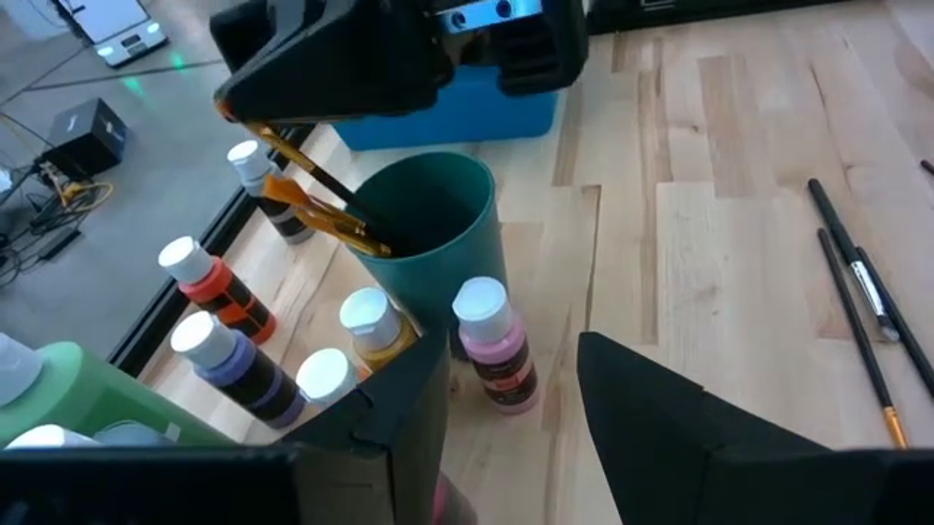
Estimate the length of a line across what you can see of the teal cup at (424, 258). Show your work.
Actual size ~ 7.5 cm
Edges: (365, 266), (503, 249)
Size in pixels = sqrt((503 - 365)**2 + (266 - 249)**2) = 139 px
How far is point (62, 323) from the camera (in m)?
1.895
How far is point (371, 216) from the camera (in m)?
0.264
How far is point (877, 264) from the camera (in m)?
0.296
